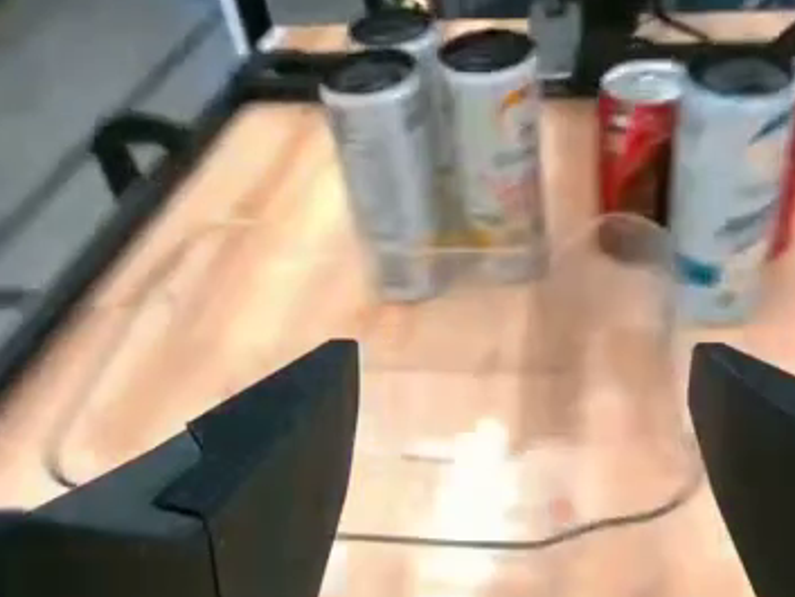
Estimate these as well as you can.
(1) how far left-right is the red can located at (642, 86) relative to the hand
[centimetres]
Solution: right: 9.6 centimetres
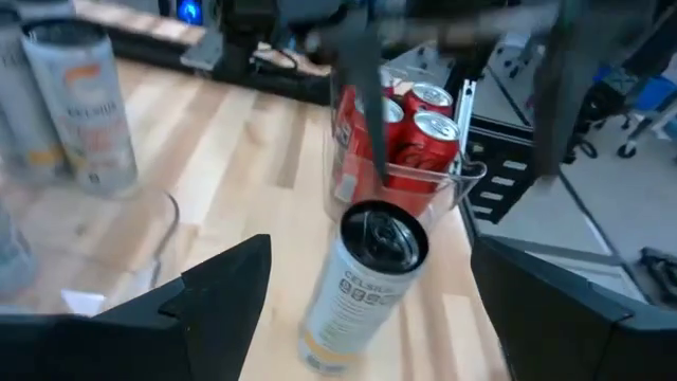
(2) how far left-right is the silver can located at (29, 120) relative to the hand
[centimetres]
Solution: left: 28.2 centimetres
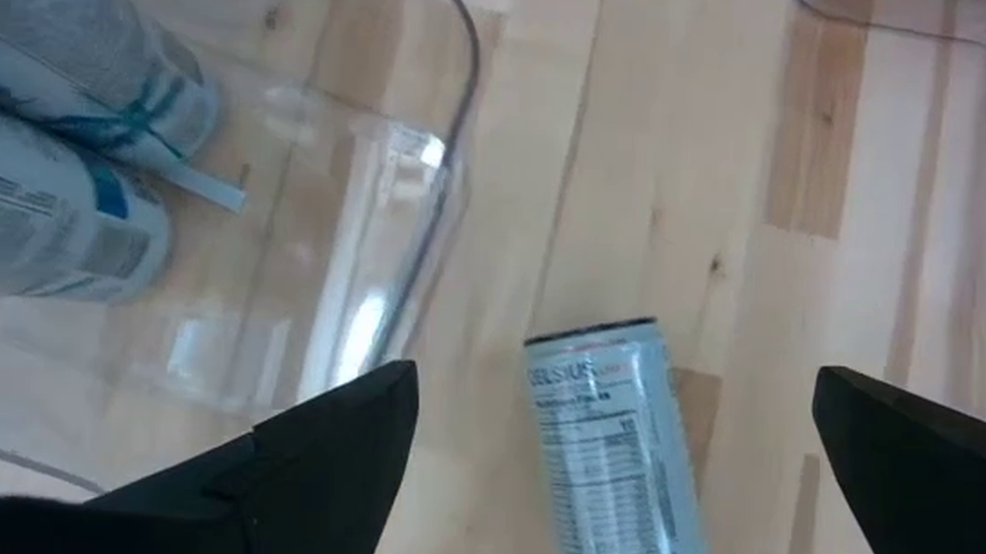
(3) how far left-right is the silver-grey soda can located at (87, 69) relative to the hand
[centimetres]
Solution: left: 16.2 centimetres
